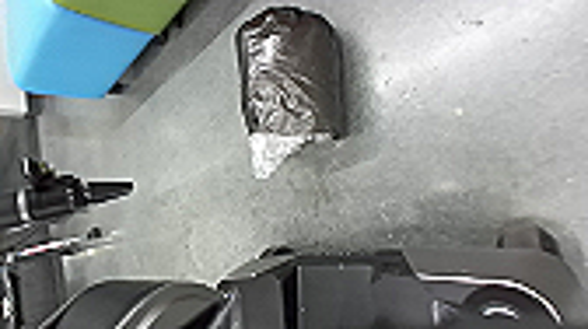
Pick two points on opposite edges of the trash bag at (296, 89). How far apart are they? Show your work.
Actual size: about 23.6 cm
Opposite edges: (241, 95), (342, 85)
Apparent size = sqrt((342 - 241)^2 + (95 - 85)^2) = 101 px
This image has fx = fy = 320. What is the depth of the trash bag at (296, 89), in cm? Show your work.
Distance = focal length * actual size / apparent size = 320 * 23.6 / 101 = 74.8 cm
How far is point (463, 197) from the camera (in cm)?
66.2
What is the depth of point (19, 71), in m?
1.239
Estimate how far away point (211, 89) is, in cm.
117.4
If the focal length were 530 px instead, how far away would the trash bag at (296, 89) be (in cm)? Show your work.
Distance = focal length * actual size / apparent size = 530 * 23.6 / 101 = 123.8 cm
